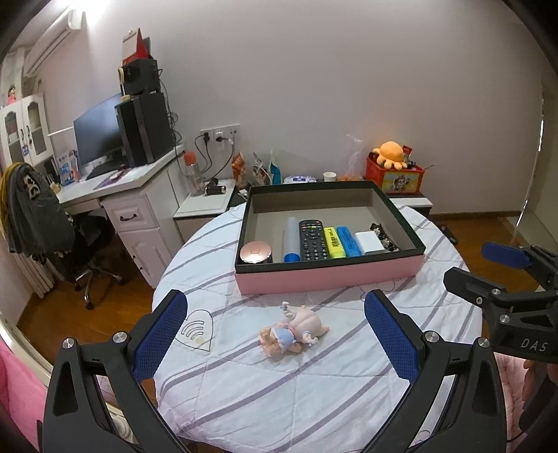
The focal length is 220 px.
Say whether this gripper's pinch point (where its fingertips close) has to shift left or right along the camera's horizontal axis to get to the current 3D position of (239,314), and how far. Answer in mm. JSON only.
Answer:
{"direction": "left", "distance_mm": 47}

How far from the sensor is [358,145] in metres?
1.07

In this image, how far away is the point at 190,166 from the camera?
111.2 cm

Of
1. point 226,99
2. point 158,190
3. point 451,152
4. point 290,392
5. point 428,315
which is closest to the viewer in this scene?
point 290,392

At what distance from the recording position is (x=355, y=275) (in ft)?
0.93

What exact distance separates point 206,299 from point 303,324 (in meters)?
0.15

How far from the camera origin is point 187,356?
0.22 metres

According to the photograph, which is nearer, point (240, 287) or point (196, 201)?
point (240, 287)

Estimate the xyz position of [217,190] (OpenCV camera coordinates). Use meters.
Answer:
(-0.323, -0.219, 1.183)

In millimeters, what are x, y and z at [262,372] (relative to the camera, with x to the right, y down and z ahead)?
(-14, 164, 206)

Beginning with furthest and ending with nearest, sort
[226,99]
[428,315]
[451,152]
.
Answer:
1. [451,152]
2. [226,99]
3. [428,315]

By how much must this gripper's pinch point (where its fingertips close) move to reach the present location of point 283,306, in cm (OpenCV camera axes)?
(1.1, 5.5, 10.8)

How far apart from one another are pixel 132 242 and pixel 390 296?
1161 millimetres

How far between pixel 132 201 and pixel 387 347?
103.8cm

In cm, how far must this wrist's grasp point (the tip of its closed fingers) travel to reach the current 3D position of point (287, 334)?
13.1

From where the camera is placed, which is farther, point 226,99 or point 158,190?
point 226,99

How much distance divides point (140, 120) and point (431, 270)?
3.962ft

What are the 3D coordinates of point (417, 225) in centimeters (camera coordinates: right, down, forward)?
(30.8, -0.7, 38.9)

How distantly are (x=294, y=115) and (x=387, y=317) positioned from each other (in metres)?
1.24

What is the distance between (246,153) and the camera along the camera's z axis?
49.08 inches

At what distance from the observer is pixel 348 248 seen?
13.23 inches

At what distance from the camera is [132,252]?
101.0cm

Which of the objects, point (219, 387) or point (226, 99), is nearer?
point (219, 387)

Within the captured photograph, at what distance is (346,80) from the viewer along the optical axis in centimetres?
96.4

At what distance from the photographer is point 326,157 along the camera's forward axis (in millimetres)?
1243

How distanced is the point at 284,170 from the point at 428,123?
108.4cm

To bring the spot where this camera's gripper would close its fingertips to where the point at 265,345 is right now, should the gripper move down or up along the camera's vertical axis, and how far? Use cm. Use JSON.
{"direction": "down", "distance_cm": 9.9}
